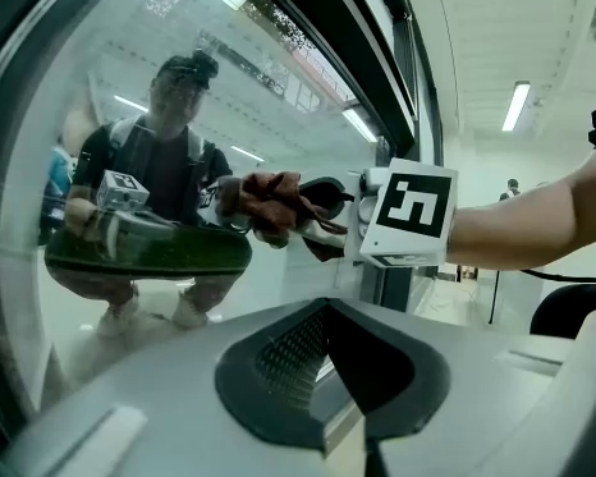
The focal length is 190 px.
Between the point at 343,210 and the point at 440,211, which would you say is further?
the point at 343,210

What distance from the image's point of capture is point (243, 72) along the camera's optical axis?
26.8cm

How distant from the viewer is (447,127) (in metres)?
2.254

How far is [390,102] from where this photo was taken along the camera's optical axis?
42.9 cm

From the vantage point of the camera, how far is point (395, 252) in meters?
0.129

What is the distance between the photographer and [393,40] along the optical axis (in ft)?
1.825

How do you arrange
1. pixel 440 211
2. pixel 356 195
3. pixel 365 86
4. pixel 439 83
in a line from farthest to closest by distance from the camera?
pixel 439 83 > pixel 365 86 > pixel 356 195 > pixel 440 211

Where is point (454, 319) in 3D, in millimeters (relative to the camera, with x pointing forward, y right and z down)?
(1059, 1047, 609)

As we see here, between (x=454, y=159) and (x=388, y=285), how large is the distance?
3.008 metres

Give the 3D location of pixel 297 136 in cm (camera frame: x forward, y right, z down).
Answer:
(38.1, -0.6, -22.0)

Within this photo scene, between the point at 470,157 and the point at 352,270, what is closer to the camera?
the point at 352,270

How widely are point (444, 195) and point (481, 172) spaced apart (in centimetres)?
349.7

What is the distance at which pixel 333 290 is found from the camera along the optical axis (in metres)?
0.539

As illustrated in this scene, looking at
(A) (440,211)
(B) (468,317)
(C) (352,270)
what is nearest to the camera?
(A) (440,211)

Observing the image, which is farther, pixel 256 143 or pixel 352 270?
pixel 352 270

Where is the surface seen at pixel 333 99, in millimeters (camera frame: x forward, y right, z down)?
(418, 83, -363)

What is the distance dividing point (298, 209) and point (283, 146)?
23.3 centimetres

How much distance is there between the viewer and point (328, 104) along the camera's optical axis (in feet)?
1.360

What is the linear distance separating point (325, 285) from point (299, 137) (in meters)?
0.377

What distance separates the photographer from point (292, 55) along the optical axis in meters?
0.310

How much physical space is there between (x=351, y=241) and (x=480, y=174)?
3.488 metres

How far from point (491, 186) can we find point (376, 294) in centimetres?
313.8

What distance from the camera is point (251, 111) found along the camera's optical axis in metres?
0.303
